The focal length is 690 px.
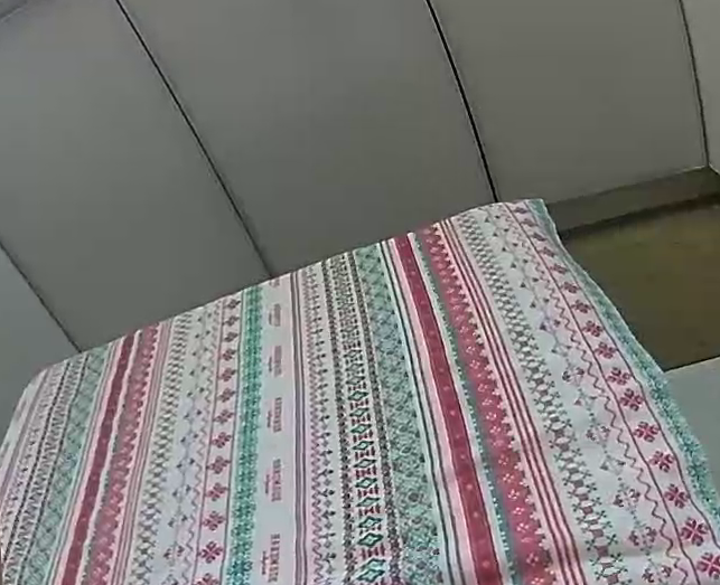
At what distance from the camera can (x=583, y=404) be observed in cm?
45.3

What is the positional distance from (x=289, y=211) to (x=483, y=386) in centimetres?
69.6

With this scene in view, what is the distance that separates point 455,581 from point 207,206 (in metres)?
0.87

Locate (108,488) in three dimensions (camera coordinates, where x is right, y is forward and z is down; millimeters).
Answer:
(-214, 543, 164)

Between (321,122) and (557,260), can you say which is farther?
(321,122)

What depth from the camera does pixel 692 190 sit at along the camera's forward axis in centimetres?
116.2

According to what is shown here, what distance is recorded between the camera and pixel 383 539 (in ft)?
1.36

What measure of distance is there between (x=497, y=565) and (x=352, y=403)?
202mm

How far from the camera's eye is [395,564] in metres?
0.39

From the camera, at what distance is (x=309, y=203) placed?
113.3 centimetres

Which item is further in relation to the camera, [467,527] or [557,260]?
[557,260]

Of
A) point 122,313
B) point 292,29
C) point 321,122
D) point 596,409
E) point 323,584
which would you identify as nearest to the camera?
point 323,584

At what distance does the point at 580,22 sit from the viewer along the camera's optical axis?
99.7 centimetres

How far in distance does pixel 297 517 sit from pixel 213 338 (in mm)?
270

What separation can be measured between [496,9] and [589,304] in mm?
622

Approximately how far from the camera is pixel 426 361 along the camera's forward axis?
0.55 meters

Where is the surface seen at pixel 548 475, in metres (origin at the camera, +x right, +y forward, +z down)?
(0.122, 0.418, 0.109)

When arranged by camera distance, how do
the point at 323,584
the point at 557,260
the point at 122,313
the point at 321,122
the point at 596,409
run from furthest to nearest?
the point at 122,313
the point at 321,122
the point at 557,260
the point at 596,409
the point at 323,584

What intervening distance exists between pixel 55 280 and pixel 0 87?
0.38 meters

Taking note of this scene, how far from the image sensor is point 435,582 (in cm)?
37.0

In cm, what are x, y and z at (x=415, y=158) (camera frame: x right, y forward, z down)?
(9.5, 110.5, -21.9)

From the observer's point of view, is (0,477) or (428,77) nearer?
(0,477)

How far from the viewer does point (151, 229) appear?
1.13 m
